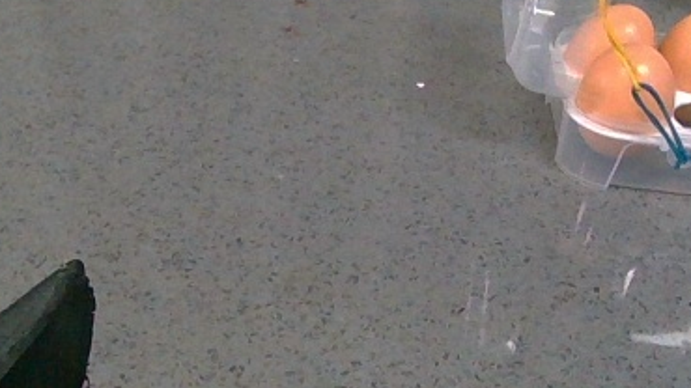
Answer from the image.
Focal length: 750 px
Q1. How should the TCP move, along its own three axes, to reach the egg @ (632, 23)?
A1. Right by 13.7 cm, down by 6.3 cm, forward by 25.7 cm

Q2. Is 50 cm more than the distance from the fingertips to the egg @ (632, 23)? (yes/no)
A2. Yes

